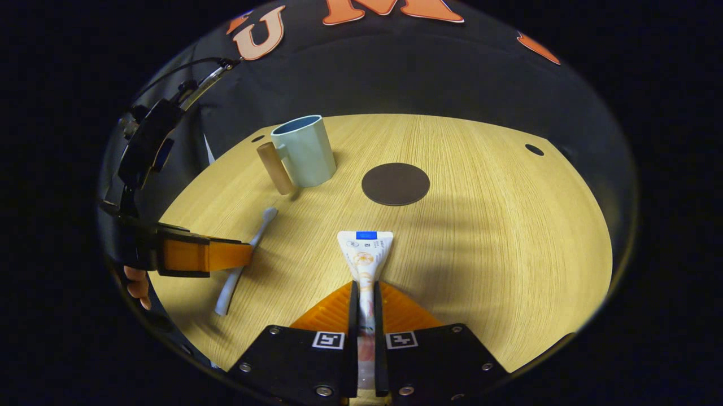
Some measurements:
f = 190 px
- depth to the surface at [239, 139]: 56.1 centimeters
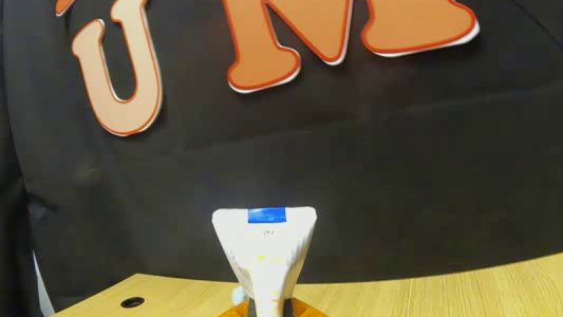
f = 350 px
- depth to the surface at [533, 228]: 35.6 centimeters
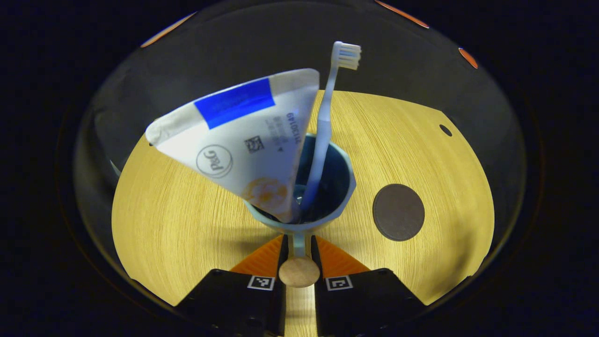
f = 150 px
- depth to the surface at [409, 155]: 27.8 centimeters
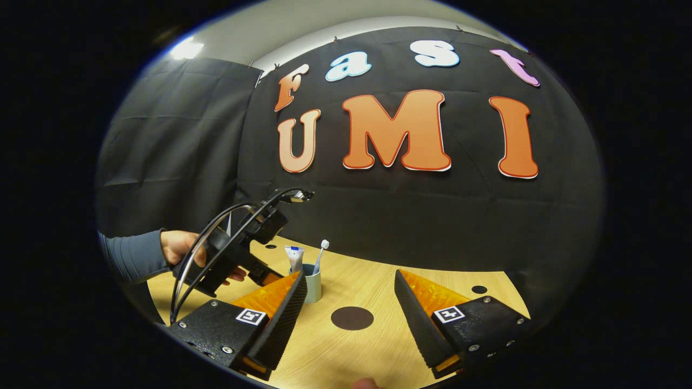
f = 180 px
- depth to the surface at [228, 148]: 77.0 centimeters
